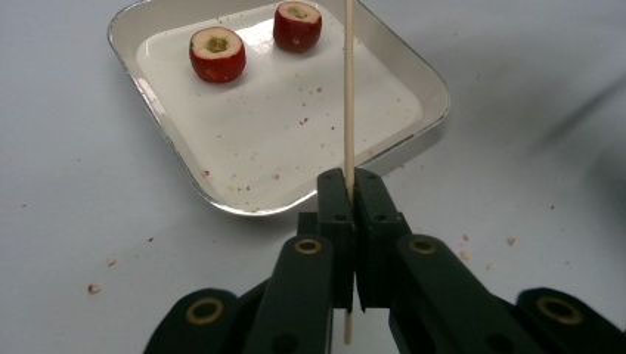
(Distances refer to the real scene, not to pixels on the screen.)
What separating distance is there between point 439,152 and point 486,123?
47 millimetres

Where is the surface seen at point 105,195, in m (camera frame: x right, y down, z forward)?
(-0.092, 0.008, 0.140)

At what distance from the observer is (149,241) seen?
0.133m

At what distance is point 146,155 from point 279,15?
10.8 cm

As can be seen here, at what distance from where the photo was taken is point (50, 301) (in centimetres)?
11.7

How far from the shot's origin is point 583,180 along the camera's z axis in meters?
0.190

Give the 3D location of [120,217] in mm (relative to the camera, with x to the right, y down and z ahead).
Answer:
(-83, 17, 136)

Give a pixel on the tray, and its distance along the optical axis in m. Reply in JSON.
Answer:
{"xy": [434, 111], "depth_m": 0.185}

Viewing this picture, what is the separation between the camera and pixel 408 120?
189 mm

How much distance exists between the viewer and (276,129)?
6.65 inches

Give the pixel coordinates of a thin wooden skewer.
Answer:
(350, 89)

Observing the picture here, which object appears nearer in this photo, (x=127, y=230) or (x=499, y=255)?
(x=127, y=230)

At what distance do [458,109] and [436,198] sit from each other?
0.235 feet

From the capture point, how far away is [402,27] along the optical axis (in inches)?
9.46

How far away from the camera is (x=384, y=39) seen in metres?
0.206

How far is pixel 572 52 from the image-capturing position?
26.1 cm

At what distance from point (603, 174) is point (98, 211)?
0.277 m

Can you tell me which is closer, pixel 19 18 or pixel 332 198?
pixel 332 198

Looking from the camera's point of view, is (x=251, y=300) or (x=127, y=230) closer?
(x=251, y=300)
